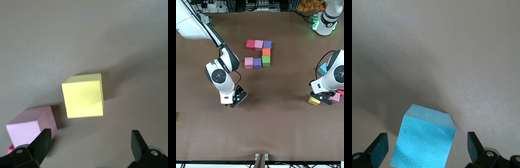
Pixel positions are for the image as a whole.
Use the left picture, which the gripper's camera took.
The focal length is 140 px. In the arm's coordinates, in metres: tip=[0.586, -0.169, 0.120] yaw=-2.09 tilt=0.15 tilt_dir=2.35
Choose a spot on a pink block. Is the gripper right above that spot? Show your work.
Pink block: pixel (31, 124)
Spot straight below the gripper: (95, 114)
Offset right in the picture: about -0.113 m
Offset up in the picture: about -0.021 m
Picture right, in the arm's axes = (cos(yaw), sin(yaw)) = (cos(-2.09), sin(-2.09)) = (-0.496, -0.868)
Picture up, in the arm's axes = (-sin(yaw), cos(yaw)) = (0.868, -0.496)
Move = offset right * picture right + offset up * picture up = -0.113 * (-0.496, -0.868) + (-0.021) * (0.868, -0.496) = (0.038, 0.108) m
New position = tip + move = (0.586, -0.169) + (0.038, 0.108) = (0.624, -0.061) m
Length of the move = sqrt(0.038^2 + 0.108^2) = 0.114 m
Lined up (within 0.02 m)? 0.114 >= 0.02, so no
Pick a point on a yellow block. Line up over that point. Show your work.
Yellow block: pixel (82, 95)
Spot straight below the gripper: (95, 114)
Offset right in the picture: about -0.019 m
Offset up in the picture: about 0.033 m
Picture right, in the arm's axes = (cos(yaw), sin(yaw)) = (cos(-2.09), sin(-2.09)) = (-0.496, -0.868)
Picture up, in the arm's axes = (-sin(yaw), cos(yaw)) = (0.868, -0.496)
Move = offset right * picture right + offset up * picture up = -0.019 * (-0.496, -0.868) + 0.033 * (0.868, -0.496) = (0.038, 0.000) m
New position = tip + move = (0.586, -0.169) + (0.038, 0.000) = (0.624, -0.169) m
Length of the move = sqrt(0.038^2 + 0.000^2) = 0.038 m
Lined up already (within 0.02 m)? 0.038 >= 0.02, so no
